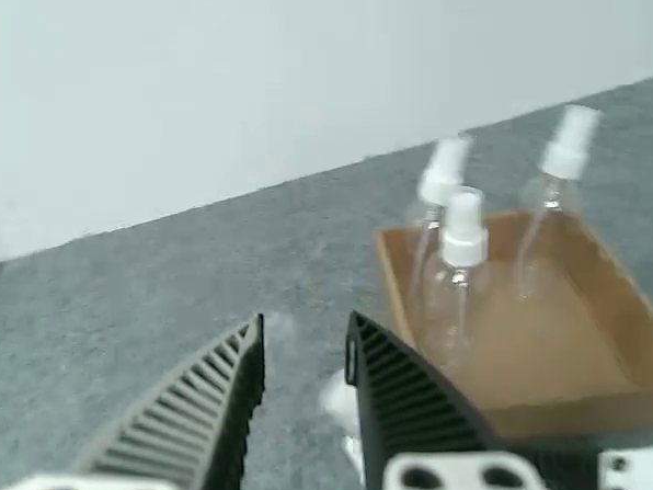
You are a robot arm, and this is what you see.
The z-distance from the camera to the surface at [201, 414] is 89mm.
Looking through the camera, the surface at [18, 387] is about 373mm away.
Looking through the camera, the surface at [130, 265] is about 457mm away.
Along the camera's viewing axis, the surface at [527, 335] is 363mm out.
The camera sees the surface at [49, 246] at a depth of 486mm.
